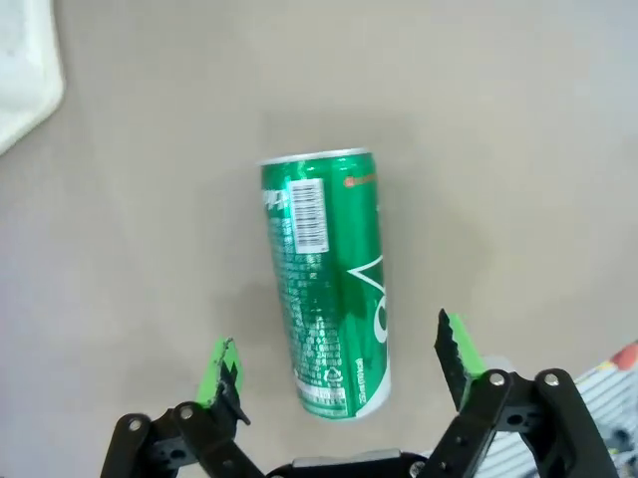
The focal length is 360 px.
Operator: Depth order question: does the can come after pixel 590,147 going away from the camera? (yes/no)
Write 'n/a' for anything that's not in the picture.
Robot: no
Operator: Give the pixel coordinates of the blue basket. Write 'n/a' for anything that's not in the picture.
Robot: n/a
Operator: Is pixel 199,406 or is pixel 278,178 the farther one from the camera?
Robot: I think pixel 278,178.
